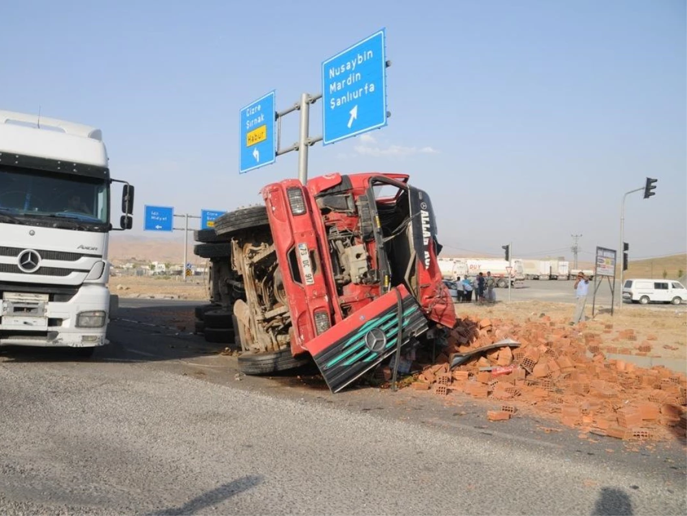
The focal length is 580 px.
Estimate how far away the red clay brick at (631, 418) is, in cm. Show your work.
Edges: (616, 417), (641, 418)
Physical size ≈ 25.3 cm
Size in the image = √((641 - 616)² + (418 - 417)²) = 25 px
Distance = focal length · physical size / size in the image = 580 · 25.3 / 25 = 587.0 cm
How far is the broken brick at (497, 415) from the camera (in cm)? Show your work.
Edges: (486, 415), (511, 415)
Physical size ≈ 26.0 cm
Size in the image = 511 - 486 = 25 px
Distance = focal length · physical size / size in the image = 580 · 26.0 / 25 = 603.2 cm
